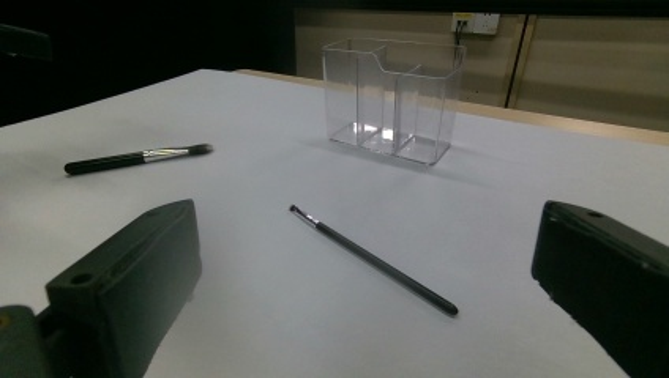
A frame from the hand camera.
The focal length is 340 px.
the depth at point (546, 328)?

Approx. 18 cm

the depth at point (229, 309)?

Approx. 20 cm

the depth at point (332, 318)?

Approx. 20 cm

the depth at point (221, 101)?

Approx. 52 cm

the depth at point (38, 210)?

Approx. 30 cm

